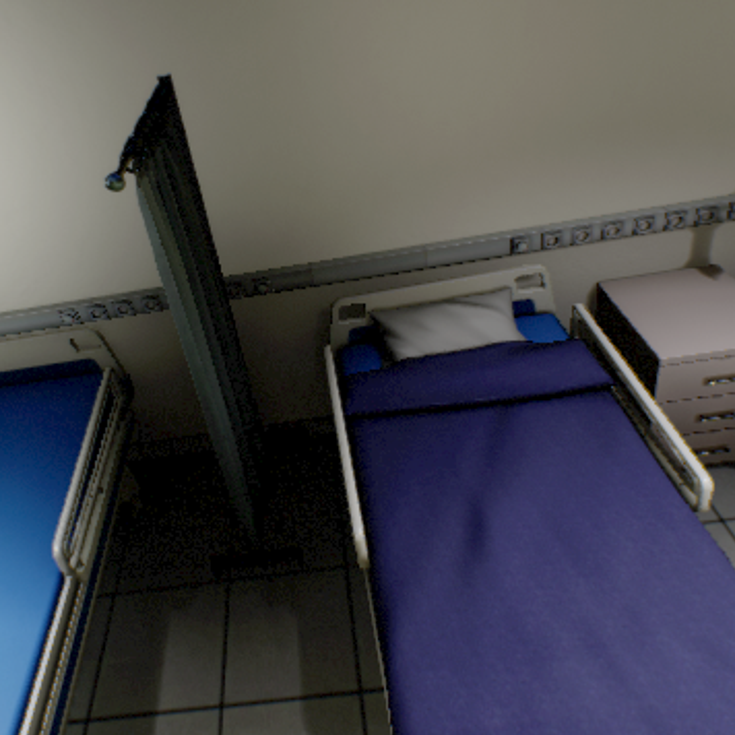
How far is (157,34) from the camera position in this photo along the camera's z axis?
2197 millimetres

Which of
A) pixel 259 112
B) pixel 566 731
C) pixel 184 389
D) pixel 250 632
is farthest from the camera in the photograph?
pixel 184 389

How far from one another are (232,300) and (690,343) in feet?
6.08

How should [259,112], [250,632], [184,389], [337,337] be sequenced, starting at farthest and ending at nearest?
1. [184,389]
2. [337,337]
3. [250,632]
4. [259,112]

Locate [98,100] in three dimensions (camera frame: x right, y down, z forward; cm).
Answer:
(-103, -103, 231)

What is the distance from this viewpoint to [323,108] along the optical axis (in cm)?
246

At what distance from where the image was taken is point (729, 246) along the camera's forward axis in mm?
3113

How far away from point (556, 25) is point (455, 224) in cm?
84

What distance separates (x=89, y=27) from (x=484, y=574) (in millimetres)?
2256

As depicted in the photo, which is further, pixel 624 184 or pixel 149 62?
pixel 624 184

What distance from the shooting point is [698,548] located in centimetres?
213

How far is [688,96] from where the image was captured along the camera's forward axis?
2645mm

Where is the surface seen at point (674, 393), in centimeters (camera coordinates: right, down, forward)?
(116, 7, 279)

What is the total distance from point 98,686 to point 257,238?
73.2 inches

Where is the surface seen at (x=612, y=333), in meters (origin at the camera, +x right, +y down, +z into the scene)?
(1.04, -0.17, 3.06)

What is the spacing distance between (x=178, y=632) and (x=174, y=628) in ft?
0.09

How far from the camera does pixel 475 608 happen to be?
2.03 metres

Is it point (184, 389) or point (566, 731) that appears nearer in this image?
point (566, 731)

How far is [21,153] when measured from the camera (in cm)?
239

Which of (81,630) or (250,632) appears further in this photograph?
(250,632)

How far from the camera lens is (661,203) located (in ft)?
9.61

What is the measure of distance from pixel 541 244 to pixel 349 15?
4.14 ft

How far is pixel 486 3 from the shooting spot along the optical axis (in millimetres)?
2312
